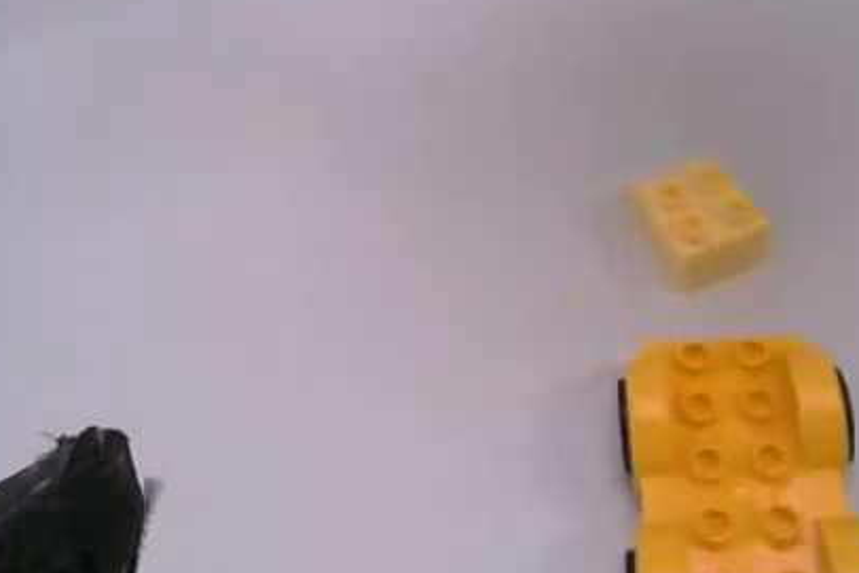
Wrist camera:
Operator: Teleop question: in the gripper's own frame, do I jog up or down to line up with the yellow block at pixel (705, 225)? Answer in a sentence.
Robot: In the gripper's frame, pointing straight at the yellow block at pixel (705, 225) requires the gripper to move down.
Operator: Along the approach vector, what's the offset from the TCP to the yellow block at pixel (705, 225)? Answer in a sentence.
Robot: Along the tool axis, the yellow block at pixel (705, 225) sits beyond the tool tip by 0.165 meters.
